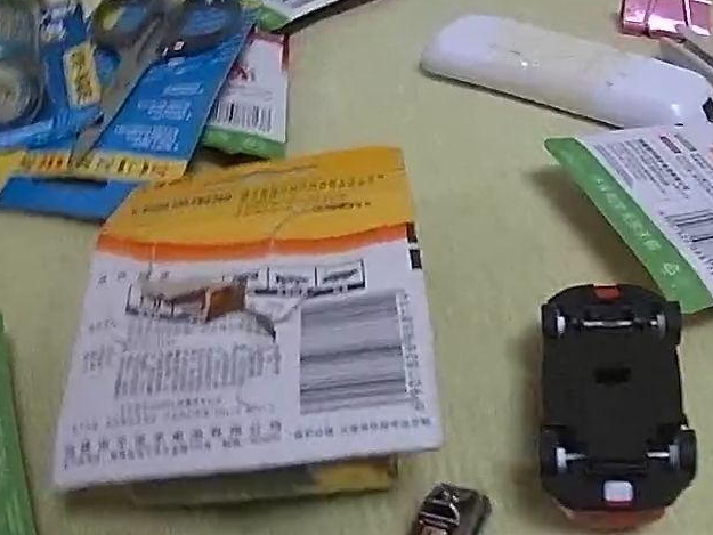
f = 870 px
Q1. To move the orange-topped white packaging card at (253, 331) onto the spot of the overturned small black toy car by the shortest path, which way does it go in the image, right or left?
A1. right

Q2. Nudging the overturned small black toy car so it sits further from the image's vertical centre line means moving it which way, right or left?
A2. right

